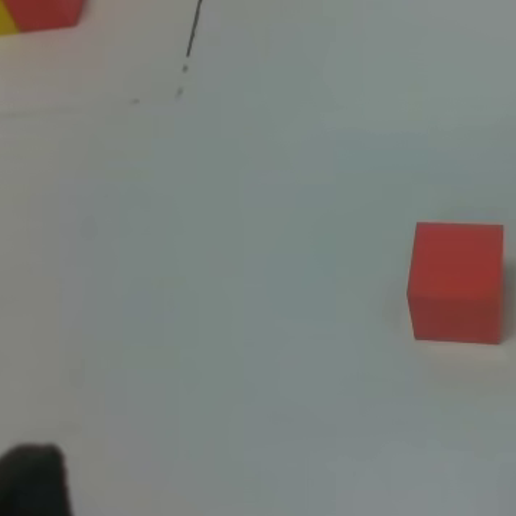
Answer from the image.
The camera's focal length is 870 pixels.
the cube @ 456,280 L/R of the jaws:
Right
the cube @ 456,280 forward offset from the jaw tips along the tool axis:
0.241 m
